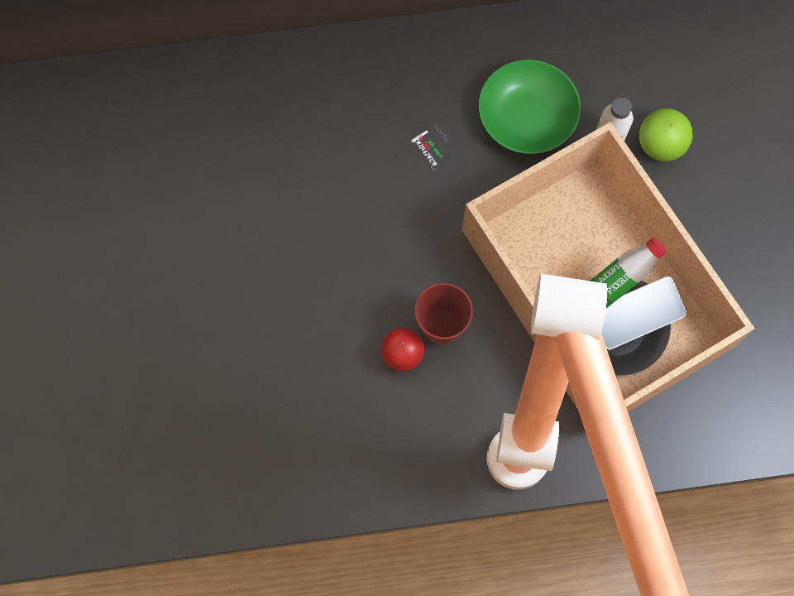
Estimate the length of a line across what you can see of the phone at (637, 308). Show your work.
Physical size ≈ 6.7 cm
Edges: (630, 292), (647, 332)
Size in pixels = √((647 − 630)² + (332 − 292)²) = 43 px
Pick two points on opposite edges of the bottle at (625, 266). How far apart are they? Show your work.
Physical size ≈ 4.7 cm
Edges: (618, 257), (639, 283)
Size in pixels = √((639 − 618)² + (283 − 257)²) = 33 px
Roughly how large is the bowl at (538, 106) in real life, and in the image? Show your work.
Physical size ≈ 16.3 cm
Edges: (479, 106), (580, 106)
Size in pixels = 580 − 479 = 101 px
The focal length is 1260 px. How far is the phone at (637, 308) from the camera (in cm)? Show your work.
Distance from the camera = focal length × physical size / size in pixels = 1260 × 6.7 / 43 = 196.3 cm
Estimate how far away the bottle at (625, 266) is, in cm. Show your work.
Distance from the camera = focal length × physical size / size in pixels = 1260 × 4.7 / 33 = 179.5 cm
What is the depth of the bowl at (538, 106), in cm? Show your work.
Distance from the camera = focal length × physical size / size in pixels = 1260 × 16.3 / 101 = 203.3 cm
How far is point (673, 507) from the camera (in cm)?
272.0
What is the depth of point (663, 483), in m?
1.902
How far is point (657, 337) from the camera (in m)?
1.946
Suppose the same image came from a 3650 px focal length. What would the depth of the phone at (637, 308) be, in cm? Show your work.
Distance from the camera = focal length × physical size / size in pixels = 3650 × 6.7 / 43 = 568.7 cm
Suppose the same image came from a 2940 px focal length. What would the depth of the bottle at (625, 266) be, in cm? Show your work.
Distance from the camera = focal length × physical size / size in pixels = 2940 × 4.7 / 33 = 418.7 cm
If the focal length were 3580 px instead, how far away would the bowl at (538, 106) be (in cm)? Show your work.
Distance from the camera = focal length × physical size / size in pixels = 3580 × 16.3 / 101 = 577.8 cm
